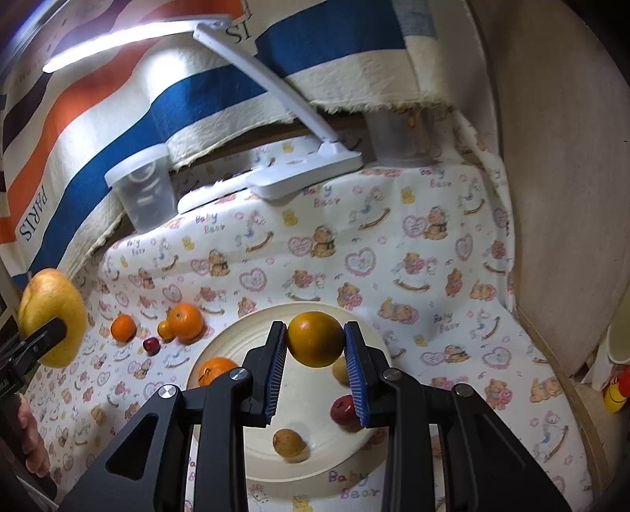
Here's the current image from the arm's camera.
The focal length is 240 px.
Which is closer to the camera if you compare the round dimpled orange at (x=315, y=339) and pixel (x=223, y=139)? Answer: The round dimpled orange at (x=315, y=339) sits closer.
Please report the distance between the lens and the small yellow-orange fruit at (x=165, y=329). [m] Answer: Maybe 0.288 meters.
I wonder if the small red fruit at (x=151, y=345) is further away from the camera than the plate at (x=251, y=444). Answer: yep
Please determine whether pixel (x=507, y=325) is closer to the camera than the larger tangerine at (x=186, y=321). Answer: yep
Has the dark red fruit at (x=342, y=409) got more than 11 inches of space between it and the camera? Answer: nope
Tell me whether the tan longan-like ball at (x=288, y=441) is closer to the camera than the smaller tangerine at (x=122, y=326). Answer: yep
